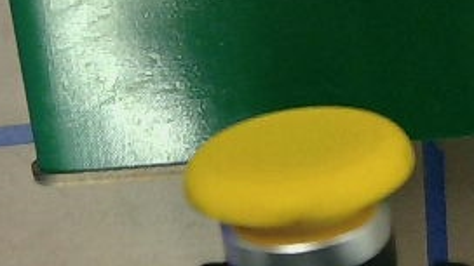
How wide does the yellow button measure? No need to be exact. around 44mm
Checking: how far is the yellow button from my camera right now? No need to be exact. around 148mm
